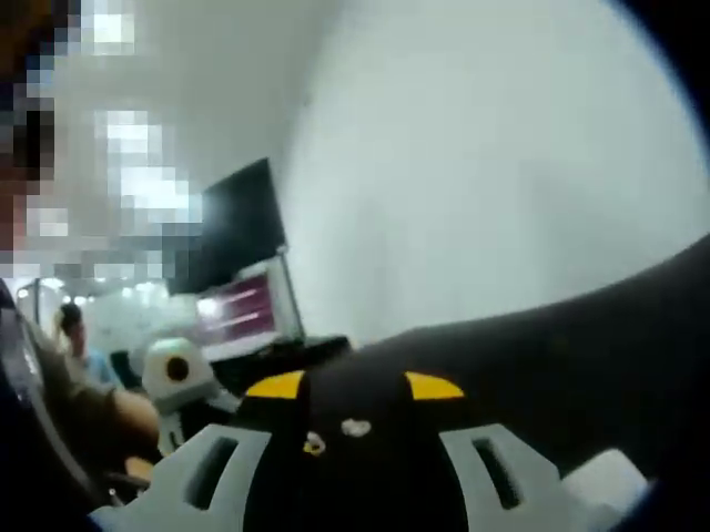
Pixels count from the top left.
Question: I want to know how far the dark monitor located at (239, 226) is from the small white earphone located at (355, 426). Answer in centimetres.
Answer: 74.7 cm

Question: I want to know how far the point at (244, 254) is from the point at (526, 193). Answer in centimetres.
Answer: 84.0 cm

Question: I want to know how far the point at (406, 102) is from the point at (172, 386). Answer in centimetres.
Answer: 89.3 cm

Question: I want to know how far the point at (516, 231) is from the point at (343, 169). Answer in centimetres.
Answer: 81.3 cm

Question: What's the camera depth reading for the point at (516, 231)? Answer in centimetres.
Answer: 44.6 cm

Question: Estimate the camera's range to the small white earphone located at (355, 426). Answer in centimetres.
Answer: 21.1 cm

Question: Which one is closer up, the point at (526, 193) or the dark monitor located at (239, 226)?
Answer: the point at (526, 193)

